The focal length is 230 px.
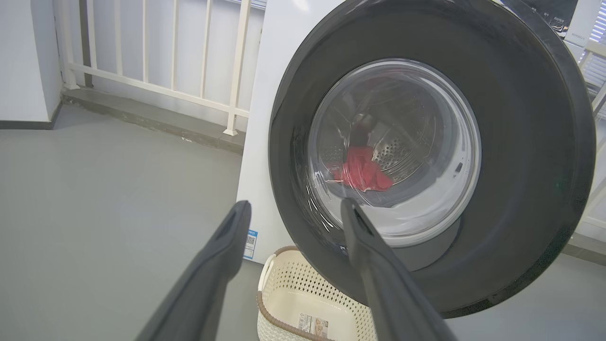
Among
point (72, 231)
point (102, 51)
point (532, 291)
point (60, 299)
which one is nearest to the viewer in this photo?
point (60, 299)

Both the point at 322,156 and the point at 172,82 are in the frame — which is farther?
the point at 172,82

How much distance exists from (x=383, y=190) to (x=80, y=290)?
2.360 ft

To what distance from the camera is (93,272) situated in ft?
1.70

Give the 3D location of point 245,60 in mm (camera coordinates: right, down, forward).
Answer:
(-280, -510, 1135)

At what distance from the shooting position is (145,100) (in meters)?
1.31

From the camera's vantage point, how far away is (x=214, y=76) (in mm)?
1170

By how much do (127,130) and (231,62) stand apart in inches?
26.67

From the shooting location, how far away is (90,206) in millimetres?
695

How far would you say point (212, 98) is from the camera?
3.991ft

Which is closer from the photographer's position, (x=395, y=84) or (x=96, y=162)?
(x=395, y=84)

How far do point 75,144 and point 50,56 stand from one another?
499 mm

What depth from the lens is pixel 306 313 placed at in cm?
57.5

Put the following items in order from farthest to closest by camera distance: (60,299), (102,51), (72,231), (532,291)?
(102,51), (532,291), (72,231), (60,299)

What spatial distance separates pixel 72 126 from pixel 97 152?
12.85 inches

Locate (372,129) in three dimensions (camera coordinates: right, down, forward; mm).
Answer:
(158, -79, 521)

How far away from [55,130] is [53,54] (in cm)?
39.9

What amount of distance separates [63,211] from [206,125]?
0.75 meters

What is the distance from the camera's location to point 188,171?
3.308 ft

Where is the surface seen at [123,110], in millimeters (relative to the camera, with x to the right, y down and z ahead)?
(-973, -293, 1226)

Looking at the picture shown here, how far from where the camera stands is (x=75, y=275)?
499 mm

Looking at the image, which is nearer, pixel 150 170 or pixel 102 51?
pixel 150 170

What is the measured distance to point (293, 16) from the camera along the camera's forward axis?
41.7cm
